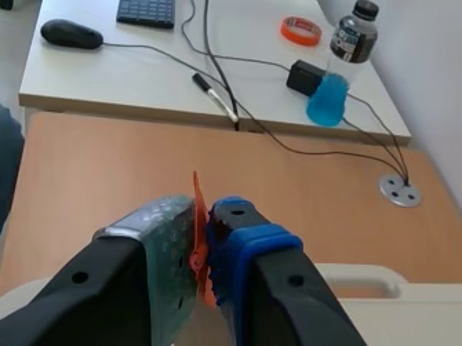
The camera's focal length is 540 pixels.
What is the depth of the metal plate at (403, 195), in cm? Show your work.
True span ~ 7.4 cm
Edges: (380, 180), (419, 203)
Apparent span = sqrt((419 - 380)**2 + (203 - 180)**2) = 45 px
Depth = focal length * true span / apparent span = 540 * 7.4 / 45 = 88.8 cm
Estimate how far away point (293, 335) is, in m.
0.077
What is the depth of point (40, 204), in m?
0.699
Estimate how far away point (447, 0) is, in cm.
96.4
